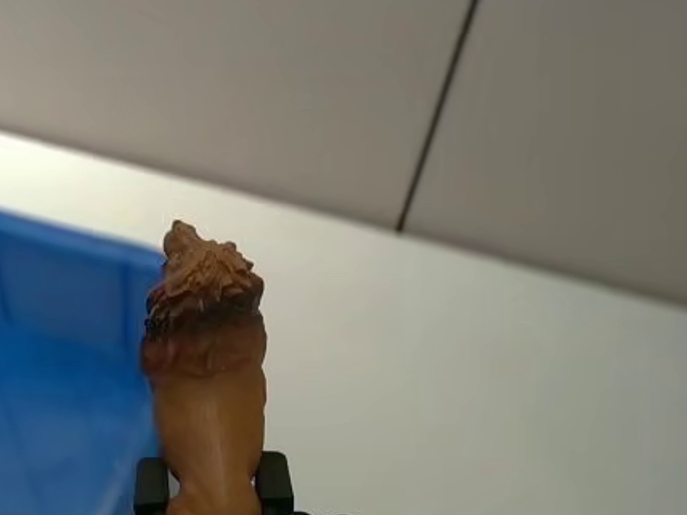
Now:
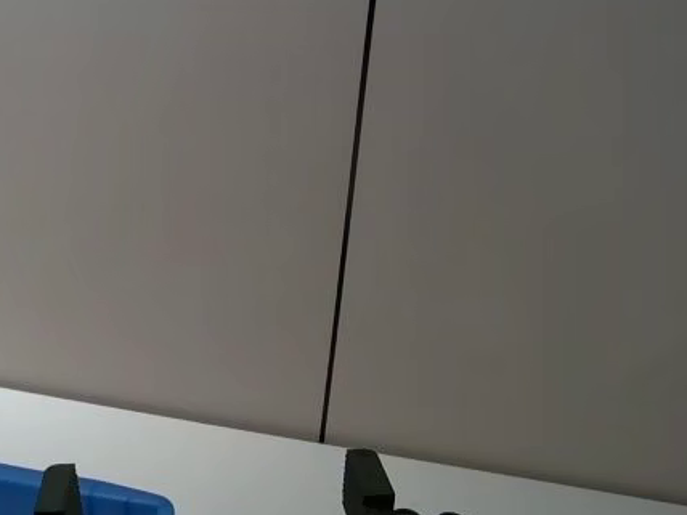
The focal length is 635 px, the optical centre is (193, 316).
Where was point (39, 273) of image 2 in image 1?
out of view
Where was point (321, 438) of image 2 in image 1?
[400, 227]
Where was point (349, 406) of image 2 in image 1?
[442, 190]
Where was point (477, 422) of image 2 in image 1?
[602, 223]
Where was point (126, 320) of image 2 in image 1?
[176, 58]
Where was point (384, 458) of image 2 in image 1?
[474, 255]
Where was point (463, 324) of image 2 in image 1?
[625, 90]
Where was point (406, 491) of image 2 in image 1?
[498, 296]
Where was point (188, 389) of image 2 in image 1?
[246, 154]
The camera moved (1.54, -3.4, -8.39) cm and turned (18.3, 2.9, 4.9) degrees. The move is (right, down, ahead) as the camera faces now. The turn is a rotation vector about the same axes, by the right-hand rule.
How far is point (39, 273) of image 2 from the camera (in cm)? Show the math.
Match in image 1: out of view, so can't triangulate
Depth by eye ≈ 56.0 cm
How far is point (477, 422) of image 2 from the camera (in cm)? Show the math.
Match in image 1: (602, 223)
Lens distortion: small
Corrected for the turn = (602, 223) rotated by (-18.3, -2.9, -4.9) degrees = (556, 395)
Parallax in x = 556 − 477 = 79 px
Pixels from centre = 556 − 193 = 363 px
Depth = (focal length × move right − pixels from centre × move ahead) ÷ parallax = (635 × 1.54 − 363 × (-8.39)) ÷ 79 = (977.9 − (-3045.57)) ÷ 79 = 4023.47 ÷ 79 = 50.9 cm
